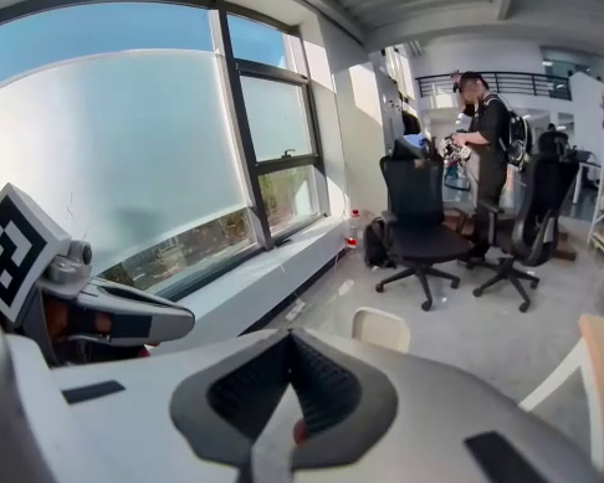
Who is nearer to the camera, the lid near <380, 329> or pixel <189, 103>? Answer: The lid near <380, 329>
For pixel <358, 246> and pixel <204, 247>, which is farther from the camera? Answer: Pixel <358, 246>
Estimate the camera's range to pixel <410, 178>. Give it in m. Answer: Approx. 1.27 metres
